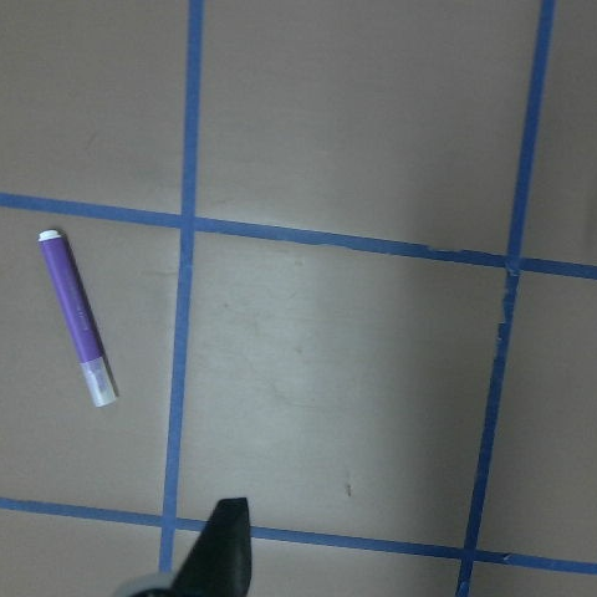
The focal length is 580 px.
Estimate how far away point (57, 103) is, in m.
0.406
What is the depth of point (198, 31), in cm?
39.9
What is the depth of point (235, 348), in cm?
43.8
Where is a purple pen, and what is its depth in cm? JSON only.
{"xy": [57, 258], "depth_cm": 41.5}
